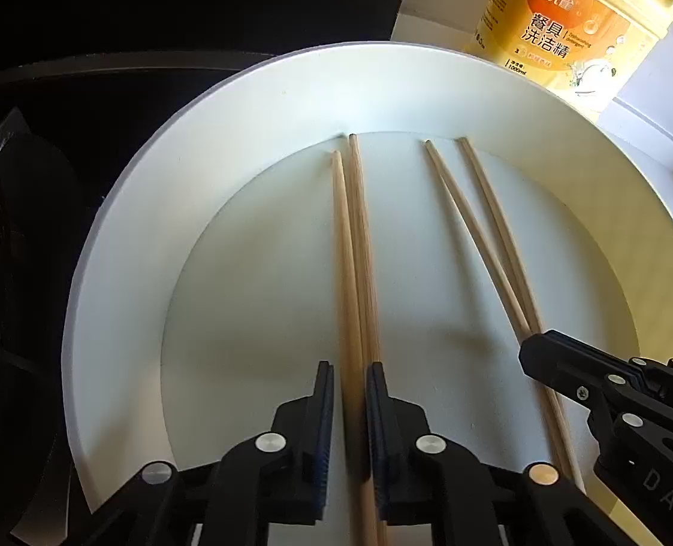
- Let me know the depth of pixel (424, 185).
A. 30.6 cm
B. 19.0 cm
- B
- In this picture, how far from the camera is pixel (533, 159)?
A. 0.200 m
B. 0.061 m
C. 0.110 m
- A
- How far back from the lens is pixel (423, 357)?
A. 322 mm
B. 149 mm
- B
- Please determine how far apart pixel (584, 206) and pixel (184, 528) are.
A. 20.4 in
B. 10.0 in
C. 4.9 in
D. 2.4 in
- B
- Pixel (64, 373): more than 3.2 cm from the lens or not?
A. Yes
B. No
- A
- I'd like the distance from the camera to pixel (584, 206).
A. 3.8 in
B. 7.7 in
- B
